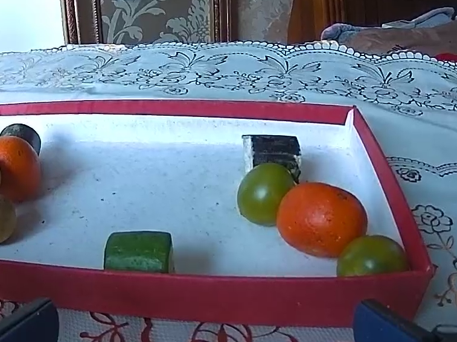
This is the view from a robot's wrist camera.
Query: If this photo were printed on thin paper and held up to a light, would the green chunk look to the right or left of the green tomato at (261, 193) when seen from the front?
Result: Left
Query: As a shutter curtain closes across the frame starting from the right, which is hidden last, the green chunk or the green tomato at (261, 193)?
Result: The green chunk
